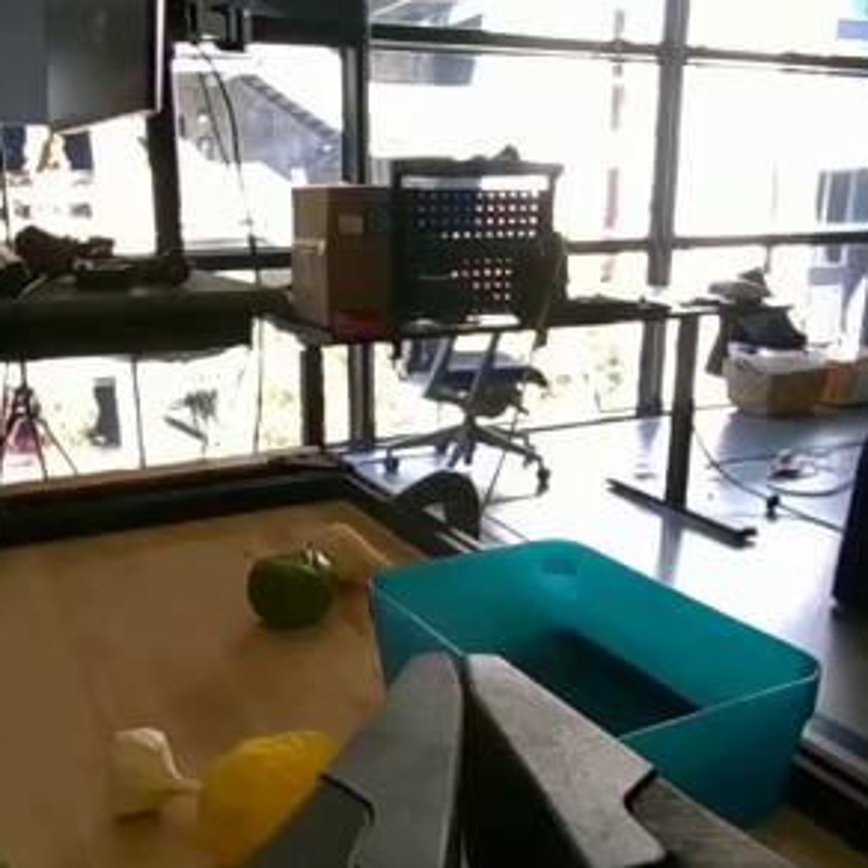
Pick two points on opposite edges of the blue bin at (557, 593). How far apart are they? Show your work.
Real size ≈ 20.2 cm
Edges: (390, 573), (799, 743)
Size in the image = √((799 − 390)² + (743 − 573)²) = 443 px
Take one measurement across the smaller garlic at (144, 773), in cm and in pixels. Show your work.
Real size ≈ 3.3 cm
Edges: (125, 733), (159, 806)
Size in the image = √((159 − 125)² + (806 − 733)²) = 81 px
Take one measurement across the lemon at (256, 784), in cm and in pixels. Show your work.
Real size ≈ 5.7 cm
Edges: (199, 842), (308, 732)
Size in the image = √((308 − 199)² + (842 − 732)²) = 155 px
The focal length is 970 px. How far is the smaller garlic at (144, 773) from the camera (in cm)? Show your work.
Distance from the camera = focal length × real size ÷ size in the image = 970 × 3.3 ÷ 81 = 39.5 cm
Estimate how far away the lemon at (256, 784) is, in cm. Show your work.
Distance from the camera = focal length × real size ÷ size in the image = 970 × 5.7 ÷ 155 = 35.7 cm
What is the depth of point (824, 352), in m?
4.616
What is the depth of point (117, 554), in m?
0.711
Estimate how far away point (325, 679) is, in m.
0.520
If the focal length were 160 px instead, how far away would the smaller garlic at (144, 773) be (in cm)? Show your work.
Distance from the camera = focal length × real size ÷ size in the image = 160 × 3.3 ÷ 81 = 6.5 cm
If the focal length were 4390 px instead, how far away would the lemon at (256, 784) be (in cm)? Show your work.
Distance from the camera = focal length × real size ÷ size in the image = 4390 × 5.7 ÷ 155 = 161.4 cm
